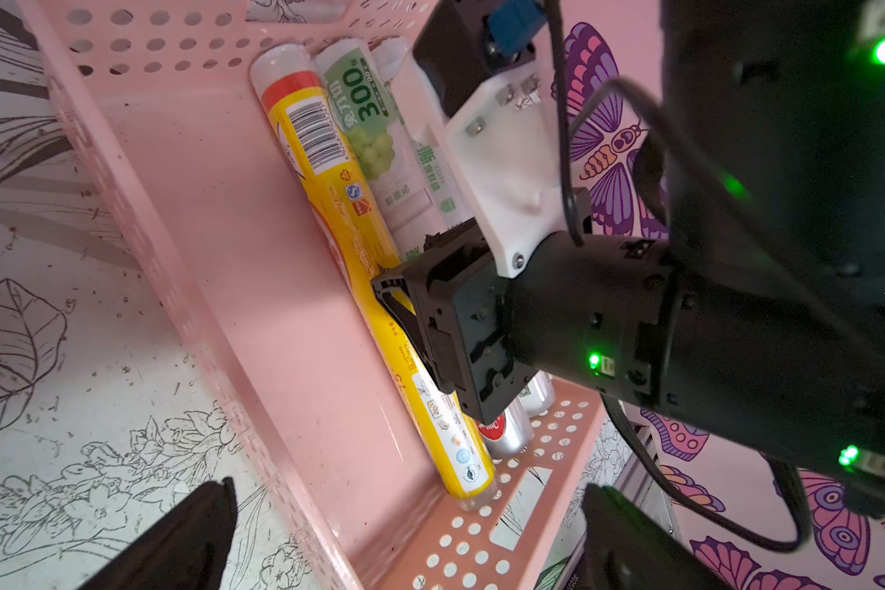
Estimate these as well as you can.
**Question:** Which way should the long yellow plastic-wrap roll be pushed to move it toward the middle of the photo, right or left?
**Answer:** Right.

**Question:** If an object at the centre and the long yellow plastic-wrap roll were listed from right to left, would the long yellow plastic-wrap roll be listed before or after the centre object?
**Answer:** After.

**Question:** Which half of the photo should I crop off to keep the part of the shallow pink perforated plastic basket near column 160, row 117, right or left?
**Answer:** Right.

